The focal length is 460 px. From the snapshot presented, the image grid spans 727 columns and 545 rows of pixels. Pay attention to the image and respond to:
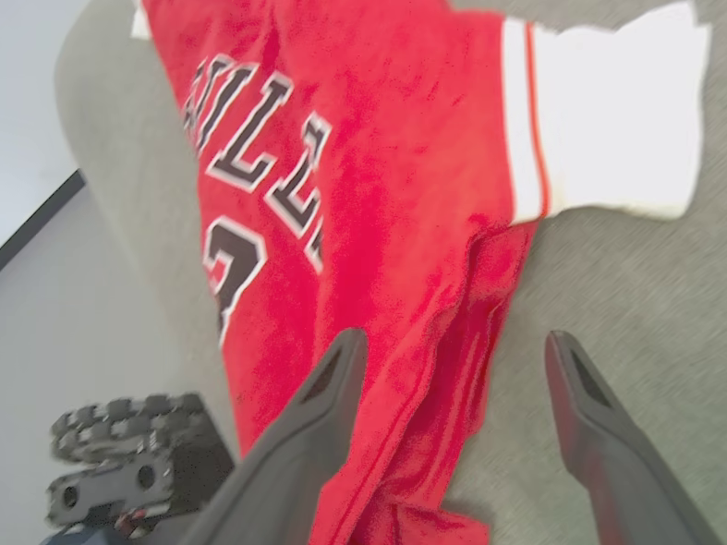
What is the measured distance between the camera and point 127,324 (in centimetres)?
78.7

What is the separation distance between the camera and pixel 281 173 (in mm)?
219

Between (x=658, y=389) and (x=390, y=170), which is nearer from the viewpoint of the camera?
(x=658, y=389)

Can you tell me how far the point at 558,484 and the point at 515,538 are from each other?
23mm

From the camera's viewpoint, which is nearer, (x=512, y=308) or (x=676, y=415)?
(x=676, y=415)

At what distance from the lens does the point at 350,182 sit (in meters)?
0.182

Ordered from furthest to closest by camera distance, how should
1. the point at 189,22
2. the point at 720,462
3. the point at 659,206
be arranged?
the point at 189,22
the point at 659,206
the point at 720,462

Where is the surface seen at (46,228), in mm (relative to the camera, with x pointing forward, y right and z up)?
(889, -540, 77)

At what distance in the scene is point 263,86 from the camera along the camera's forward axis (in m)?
0.237

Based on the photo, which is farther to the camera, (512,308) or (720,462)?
(512,308)

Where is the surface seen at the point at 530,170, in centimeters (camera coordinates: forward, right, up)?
(15.2, 5.8, 3.6)

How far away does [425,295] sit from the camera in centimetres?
16.1

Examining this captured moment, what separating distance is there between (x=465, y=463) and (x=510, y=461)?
0.059 feet

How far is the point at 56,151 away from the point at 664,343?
996 millimetres

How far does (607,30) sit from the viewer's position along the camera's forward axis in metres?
0.175

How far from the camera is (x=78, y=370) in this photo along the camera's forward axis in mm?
785

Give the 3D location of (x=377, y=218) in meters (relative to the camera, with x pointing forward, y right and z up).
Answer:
(0.177, 0.006, 0.021)

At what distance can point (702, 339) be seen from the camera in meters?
0.132

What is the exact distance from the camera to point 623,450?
7.2 cm

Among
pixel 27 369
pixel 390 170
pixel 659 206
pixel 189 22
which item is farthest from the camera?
pixel 27 369

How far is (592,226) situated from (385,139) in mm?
87

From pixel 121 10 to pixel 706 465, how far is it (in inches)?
18.51

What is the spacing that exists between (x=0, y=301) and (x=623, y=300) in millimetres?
1017
